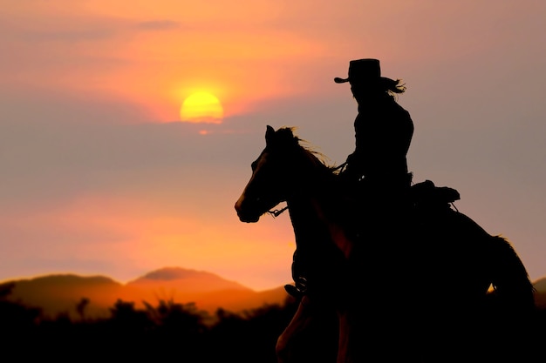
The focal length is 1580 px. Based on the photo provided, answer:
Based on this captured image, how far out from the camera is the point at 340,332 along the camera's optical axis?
19.6 meters

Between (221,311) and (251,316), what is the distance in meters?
0.49

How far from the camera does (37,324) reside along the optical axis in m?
24.0

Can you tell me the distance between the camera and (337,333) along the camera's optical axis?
66.8 feet

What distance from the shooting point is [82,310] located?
24203 mm

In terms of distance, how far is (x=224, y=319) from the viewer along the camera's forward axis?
2453cm

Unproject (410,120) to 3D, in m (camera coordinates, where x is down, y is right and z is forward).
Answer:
(-0.80, 1.80, 20.70)

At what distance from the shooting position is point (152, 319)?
80.1ft

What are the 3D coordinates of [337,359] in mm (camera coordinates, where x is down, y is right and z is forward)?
(2194, 801, 19453)

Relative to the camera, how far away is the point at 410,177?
20.7 metres

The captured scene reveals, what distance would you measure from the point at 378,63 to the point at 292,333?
148 inches

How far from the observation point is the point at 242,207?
20.0m

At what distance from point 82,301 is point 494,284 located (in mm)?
6700

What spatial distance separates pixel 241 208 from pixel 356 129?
193 centimetres

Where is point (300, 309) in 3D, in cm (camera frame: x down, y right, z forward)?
(165, 35, 2027)

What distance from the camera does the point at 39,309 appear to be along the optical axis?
24125mm
